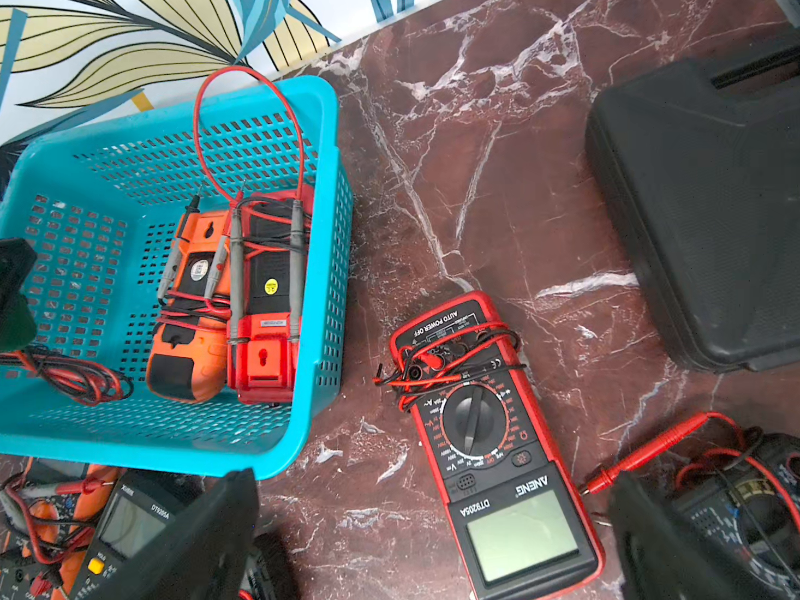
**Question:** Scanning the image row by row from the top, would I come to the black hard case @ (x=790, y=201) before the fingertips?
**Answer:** Yes.

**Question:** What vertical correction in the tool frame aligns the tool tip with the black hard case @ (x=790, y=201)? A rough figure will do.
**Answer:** Up: 0.03 m.

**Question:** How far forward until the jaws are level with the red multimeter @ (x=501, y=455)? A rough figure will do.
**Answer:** ~0.11 m.

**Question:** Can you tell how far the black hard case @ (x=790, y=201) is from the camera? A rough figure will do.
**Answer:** ~0.21 m.

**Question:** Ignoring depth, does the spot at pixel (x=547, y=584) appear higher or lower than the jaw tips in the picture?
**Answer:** Lower.

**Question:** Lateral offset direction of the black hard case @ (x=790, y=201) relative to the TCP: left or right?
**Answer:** Right.

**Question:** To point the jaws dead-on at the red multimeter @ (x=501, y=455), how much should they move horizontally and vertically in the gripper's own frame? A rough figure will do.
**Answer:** Right: 0.05 m, then down: 0.12 m.

